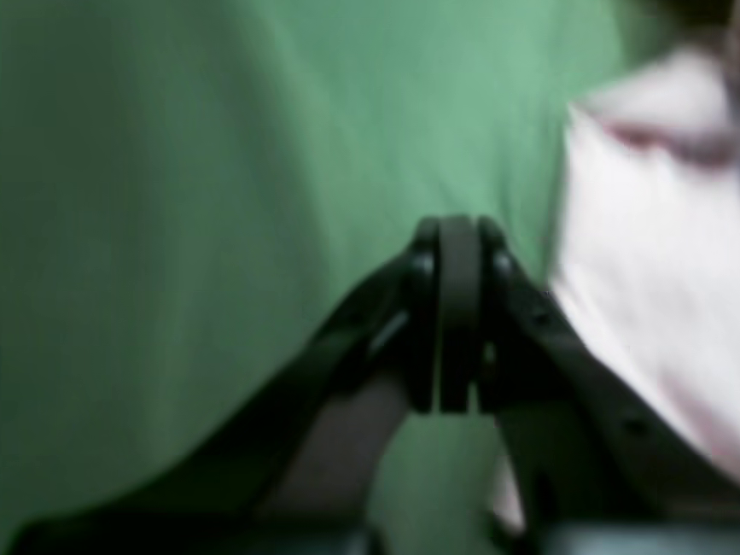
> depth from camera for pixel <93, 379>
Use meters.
It's about 0.190 meters away.
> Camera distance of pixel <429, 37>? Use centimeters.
About 24.0 centimeters from the camera.
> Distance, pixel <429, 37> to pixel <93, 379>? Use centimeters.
About 21.6 centimeters, straight-line.
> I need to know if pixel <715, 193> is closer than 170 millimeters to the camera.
no
